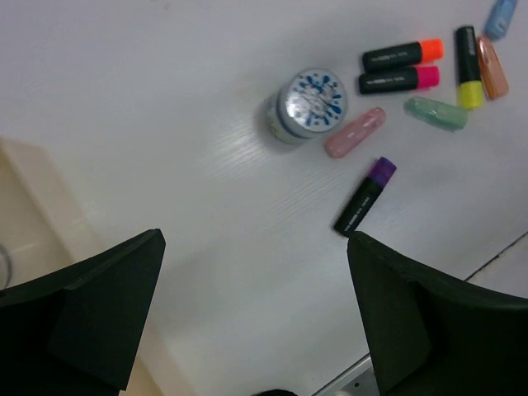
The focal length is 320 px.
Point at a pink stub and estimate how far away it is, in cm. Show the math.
Pixel: (356, 131)
Opposite edges: (348, 123), (362, 140)
Size in pixels = sqrt((362 - 348)**2 + (140 - 123)**2) = 22 px
Physical size ~ 2.6 cm
Depth = focal length * physical size / size in pixels = 320 * 2.6 / 22 = 37.8 cm
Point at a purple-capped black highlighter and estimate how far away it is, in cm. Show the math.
Pixel: (365, 195)
Opposite edges: (339, 233), (389, 161)
Size in pixels = sqrt((389 - 339)**2 + (233 - 161)**2) = 88 px
Physical size ~ 10.5 cm
Depth = focal length * physical size / size in pixels = 320 * 10.5 / 88 = 38.2 cm
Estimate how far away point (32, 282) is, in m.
0.09
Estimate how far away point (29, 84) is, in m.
0.30
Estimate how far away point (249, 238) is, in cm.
36.2
